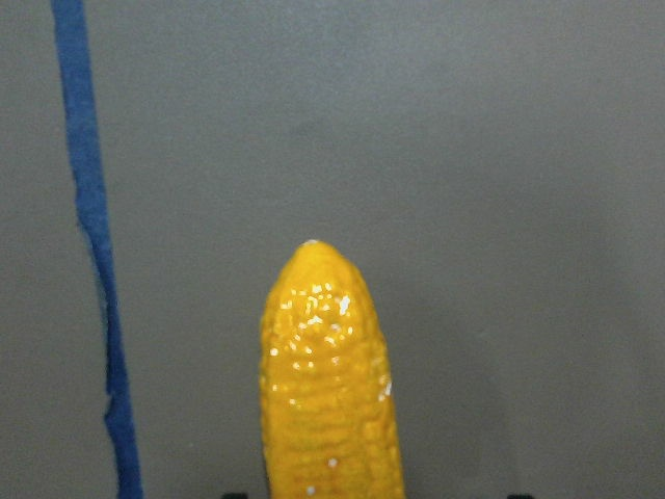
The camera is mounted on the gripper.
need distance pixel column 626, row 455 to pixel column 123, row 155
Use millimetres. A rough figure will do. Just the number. 185
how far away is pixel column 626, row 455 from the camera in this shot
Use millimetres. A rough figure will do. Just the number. 153
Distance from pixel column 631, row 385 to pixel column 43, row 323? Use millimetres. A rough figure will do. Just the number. 186
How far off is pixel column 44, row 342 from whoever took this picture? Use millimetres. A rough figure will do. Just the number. 148
